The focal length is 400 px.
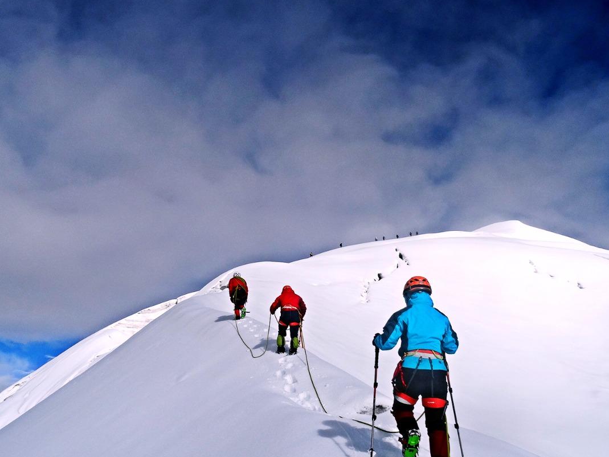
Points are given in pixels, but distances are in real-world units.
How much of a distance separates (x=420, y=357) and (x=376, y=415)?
7.66ft

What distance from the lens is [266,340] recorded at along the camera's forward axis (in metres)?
12.0

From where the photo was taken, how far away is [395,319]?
211 inches

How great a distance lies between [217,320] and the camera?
48.4 ft

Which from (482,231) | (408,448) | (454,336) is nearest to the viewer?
(408,448)

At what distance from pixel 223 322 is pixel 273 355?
164 inches

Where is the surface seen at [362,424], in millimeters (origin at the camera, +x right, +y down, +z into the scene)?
(917, 3142, 6222)

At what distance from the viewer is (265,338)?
12254 mm

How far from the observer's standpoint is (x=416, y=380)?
4950 mm

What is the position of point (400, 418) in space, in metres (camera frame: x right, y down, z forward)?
(1.19, 2.37, 4.86)

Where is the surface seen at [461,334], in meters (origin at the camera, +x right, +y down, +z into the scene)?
(7.32, 5.08, 18.77)

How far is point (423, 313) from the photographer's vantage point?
5.35 m

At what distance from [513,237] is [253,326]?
36.9m

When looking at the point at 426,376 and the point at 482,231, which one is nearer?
the point at 426,376

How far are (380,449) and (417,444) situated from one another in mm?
945

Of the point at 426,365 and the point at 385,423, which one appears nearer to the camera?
the point at 426,365

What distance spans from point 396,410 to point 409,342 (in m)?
0.86

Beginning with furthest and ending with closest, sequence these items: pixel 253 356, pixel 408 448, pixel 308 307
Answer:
pixel 308 307 → pixel 253 356 → pixel 408 448

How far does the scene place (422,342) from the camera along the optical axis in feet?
17.0

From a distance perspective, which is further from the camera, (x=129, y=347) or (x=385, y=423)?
(x=129, y=347)

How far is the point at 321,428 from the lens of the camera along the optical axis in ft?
18.7

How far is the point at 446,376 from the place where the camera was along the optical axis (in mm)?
5152

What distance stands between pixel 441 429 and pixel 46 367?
67.0 m
